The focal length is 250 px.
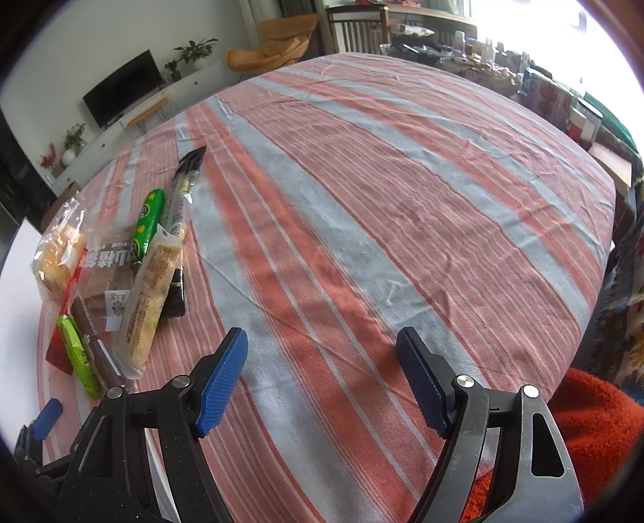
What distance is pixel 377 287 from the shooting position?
0.136 meters

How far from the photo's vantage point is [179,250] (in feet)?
0.455

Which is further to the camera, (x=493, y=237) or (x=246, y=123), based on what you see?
(x=246, y=123)

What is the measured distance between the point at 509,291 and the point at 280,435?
15.1 cm

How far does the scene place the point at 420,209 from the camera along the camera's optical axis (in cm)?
15.8

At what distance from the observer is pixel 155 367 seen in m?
0.130

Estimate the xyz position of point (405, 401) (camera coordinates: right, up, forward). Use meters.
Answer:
(0.042, -0.065, 0.101)

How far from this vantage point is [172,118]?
421 millimetres

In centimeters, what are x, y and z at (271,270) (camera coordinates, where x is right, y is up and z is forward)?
(-2.9, -0.3, 15.3)

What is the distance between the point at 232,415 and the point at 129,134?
2.878 m

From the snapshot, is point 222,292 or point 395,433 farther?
point 222,292

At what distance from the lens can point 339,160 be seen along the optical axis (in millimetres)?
202

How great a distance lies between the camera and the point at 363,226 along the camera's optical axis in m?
0.161

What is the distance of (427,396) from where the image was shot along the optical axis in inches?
2.91

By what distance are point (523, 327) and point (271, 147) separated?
0.872 feet

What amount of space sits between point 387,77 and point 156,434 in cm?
53.3

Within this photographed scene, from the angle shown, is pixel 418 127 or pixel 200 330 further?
pixel 418 127
